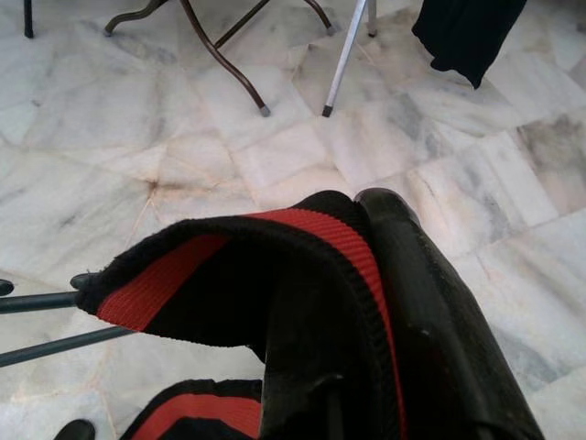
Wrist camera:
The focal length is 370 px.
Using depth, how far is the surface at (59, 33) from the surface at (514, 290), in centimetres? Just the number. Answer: 136.3
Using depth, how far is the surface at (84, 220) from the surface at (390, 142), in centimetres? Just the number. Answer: 75.7
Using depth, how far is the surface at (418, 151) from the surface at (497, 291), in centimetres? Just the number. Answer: 38.5
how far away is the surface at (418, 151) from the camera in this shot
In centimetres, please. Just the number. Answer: 94.8
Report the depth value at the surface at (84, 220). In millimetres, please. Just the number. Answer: 803
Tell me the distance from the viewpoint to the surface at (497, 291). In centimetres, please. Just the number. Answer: 80.4
